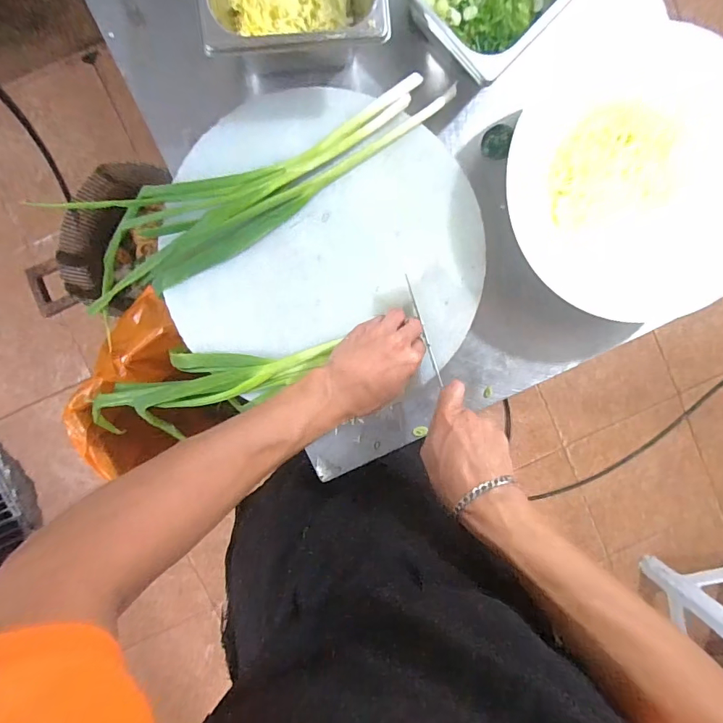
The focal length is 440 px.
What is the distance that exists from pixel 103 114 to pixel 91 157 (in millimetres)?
132

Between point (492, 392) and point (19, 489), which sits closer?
point (492, 392)

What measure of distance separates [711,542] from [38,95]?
246.8 centimetres

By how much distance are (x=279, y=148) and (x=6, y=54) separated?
1295 mm

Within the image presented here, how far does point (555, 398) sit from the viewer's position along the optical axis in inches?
55.36

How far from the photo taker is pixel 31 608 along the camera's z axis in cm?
23.0

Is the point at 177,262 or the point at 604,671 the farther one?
the point at 177,262

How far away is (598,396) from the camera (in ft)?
4.572

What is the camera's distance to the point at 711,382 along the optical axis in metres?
1.385

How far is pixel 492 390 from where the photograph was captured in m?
0.551

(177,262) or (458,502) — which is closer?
(458,502)

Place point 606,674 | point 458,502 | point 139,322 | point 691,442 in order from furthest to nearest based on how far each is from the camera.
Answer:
point 691,442
point 139,322
point 458,502
point 606,674

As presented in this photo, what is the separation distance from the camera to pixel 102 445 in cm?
78.2

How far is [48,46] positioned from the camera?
4.090 ft

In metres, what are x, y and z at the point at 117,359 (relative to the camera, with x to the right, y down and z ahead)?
(-0.425, -0.003, 0.773)

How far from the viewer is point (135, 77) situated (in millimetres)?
509

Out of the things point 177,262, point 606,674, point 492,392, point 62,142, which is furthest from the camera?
point 62,142

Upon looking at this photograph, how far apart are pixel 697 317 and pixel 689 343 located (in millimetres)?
83

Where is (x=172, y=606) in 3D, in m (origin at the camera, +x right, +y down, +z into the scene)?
(-0.594, 0.766, 1.388)

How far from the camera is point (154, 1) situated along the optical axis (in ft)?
1.657

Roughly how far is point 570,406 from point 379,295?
1112mm

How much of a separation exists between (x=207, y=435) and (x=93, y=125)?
140.6cm

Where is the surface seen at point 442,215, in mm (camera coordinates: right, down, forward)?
(92, -167, 507)
